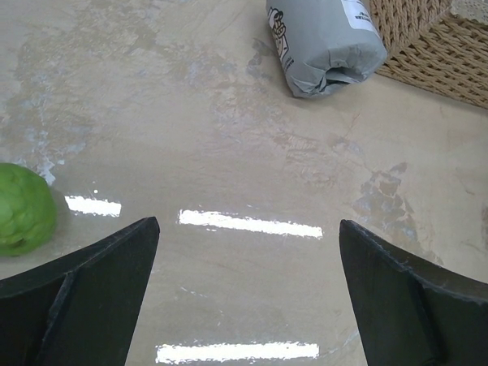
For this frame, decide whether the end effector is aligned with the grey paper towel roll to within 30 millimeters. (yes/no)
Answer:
no
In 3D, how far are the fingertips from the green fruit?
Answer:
about 174 millimeters
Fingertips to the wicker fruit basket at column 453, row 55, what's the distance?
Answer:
about 409 millimeters
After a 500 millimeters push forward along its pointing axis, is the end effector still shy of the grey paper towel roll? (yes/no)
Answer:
no
